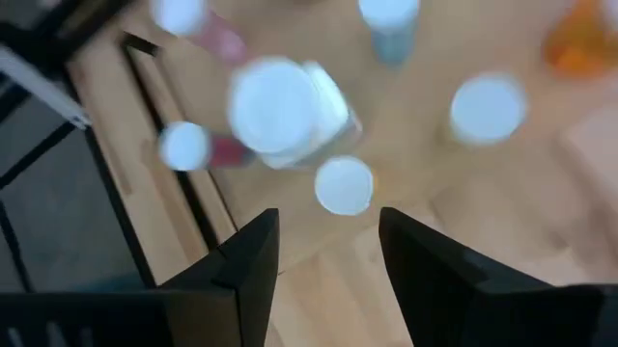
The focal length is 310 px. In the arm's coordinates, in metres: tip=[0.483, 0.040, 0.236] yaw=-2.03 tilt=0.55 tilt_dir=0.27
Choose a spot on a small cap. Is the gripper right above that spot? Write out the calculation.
Small cap: pixel (185, 139)
Spot straight below the gripper: (379, 206)
Offset right in the picture ~ -0.090 m
Offset up in the picture ~ 0.037 m
Picture right, in the arm's axes = (cos(yaw), sin(yaw)) = (cos(-2.03), sin(-2.03)) = (-0.443, -0.896)
Picture up, in the arm's axes = (-sin(yaw), cos(yaw)) = (0.896, -0.443)
Move = offset right * picture right + offset up * picture up = -0.090 * (-0.443, -0.896) + 0.037 * (0.896, -0.443) = (0.073, 0.064) m
Target = tip + move = (0.483, 0.040) + (0.073, 0.064) = (0.556, 0.104) m
Distance to move = sqrt(0.073**2 + 0.064**2) = 0.097 m
Lined up (within 0.02 m)? 0.097 >= 0.02, so no
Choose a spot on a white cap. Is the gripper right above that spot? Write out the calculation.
White cap: pixel (490, 102)
Spot straight below the gripper: (379, 206)
Offset right in the picture ~ 0.052 m
Offset up in the picture ~ 0.046 m
Picture right, in the arm's axes = (cos(yaw), sin(yaw)) = (cos(-2.03), sin(-2.03)) = (-0.443, -0.896)
Picture up, in the arm's axes = (-sin(yaw), cos(yaw)) = (0.896, -0.443)
Move = offset right * picture right + offset up * picture up = 0.052 * (-0.443, -0.896) + 0.046 * (0.896, -0.443) = (0.018, -0.067) m
Target = tip + move = (0.483, 0.040) + (0.018, -0.067) = (0.501, -0.027) m
Distance to move = sqrt(0.018**2 + (-0.067)**2) = 0.069 m
Lined up (within 0.02 m)? 0.069 >= 0.02, so no
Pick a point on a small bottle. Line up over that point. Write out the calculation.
Small bottle: pixel (389, 14)
Spot straight below the gripper: (379, 206)
Offset right in the picture ~ 0.015 m
Offset up in the picture ~ 0.087 m
Picture right, in the arm's axes = (cos(yaw), sin(yaw)) = (cos(-2.03), sin(-2.03)) = (-0.443, -0.896)
Picture up, in the arm's axes = (-sin(yaw), cos(yaw)) = (0.896, -0.443)
Move = offset right * picture right + offset up * picture up = 0.015 * (-0.443, -0.896) + 0.087 * (0.896, -0.443) = (0.071, -0.052) m
Target = tip + move = (0.483, 0.040) + (0.071, -0.052) = (0.554, -0.012) m
Distance to move = sqrt(0.071**2 + (-0.052)**2) = 0.088 m
Lined up before moving (within 0.02 m)? 0.088 >= 0.02, so no
